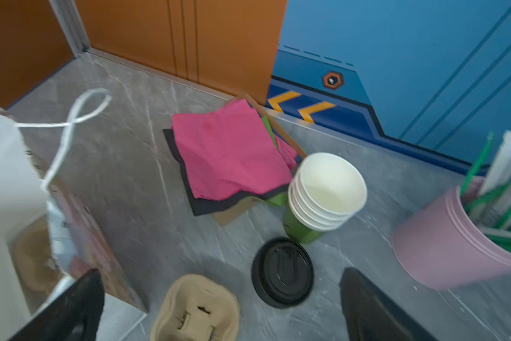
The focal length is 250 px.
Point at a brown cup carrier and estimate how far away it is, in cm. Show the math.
Pixel: (197, 324)
Edge pixels: (155, 320), (239, 320)
Apparent size = 239 - 155 = 84 px
Actual size ≈ 10.9 cm
Depth = focal length × actual size / apparent size = 250 × 10.9 / 84 = 32.4 cm
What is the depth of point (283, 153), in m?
0.504
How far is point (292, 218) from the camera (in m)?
0.385
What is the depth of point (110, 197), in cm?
48.3
